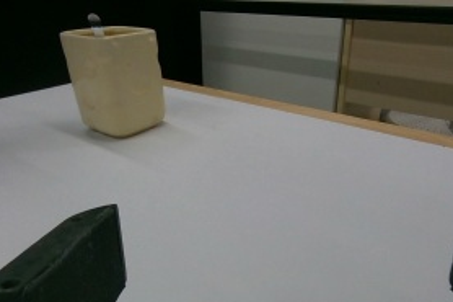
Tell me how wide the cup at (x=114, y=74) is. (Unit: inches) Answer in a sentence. The cup at (x=114, y=74) is roughly 3.8 in across.
